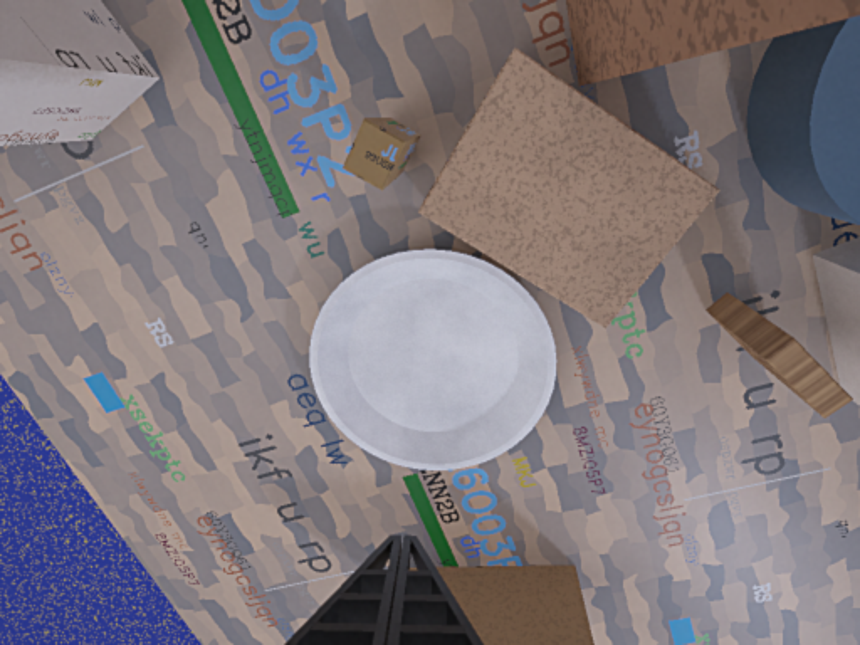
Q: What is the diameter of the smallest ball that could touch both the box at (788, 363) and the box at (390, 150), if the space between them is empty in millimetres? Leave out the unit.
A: 178
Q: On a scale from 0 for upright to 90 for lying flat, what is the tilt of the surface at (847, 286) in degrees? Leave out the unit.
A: 0
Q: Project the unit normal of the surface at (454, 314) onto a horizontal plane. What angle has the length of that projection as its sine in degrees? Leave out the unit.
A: 0
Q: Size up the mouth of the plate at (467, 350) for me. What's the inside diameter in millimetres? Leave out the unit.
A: 130
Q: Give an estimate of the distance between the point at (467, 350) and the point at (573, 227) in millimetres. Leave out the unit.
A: 98
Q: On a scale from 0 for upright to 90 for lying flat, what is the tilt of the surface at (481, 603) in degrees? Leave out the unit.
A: 0
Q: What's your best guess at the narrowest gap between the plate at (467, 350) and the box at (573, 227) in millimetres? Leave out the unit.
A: 7
